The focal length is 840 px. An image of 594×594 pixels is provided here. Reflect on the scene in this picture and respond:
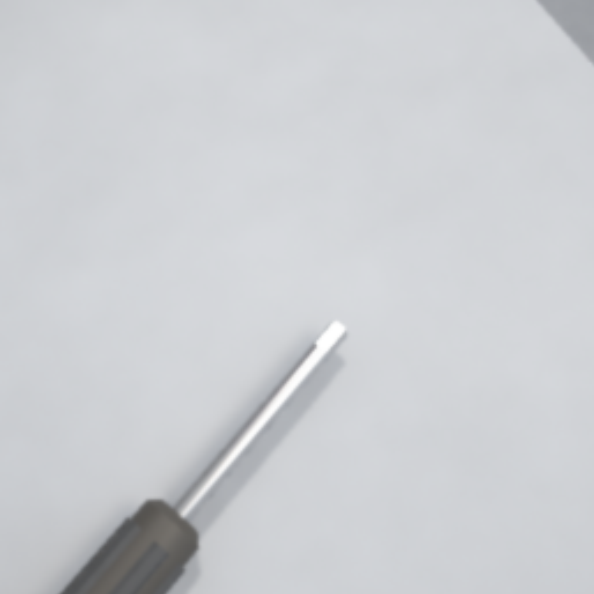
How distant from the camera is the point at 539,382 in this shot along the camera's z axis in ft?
0.911

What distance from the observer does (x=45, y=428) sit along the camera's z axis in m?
0.267

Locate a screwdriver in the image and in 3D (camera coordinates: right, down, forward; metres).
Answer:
[156,539], at (-0.039, 0.067, 0.233)

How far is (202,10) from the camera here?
0.340 metres

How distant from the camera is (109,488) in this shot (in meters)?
0.260

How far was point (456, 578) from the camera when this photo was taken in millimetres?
252

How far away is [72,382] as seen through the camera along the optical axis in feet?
0.898

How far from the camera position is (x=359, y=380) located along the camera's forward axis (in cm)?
27.7
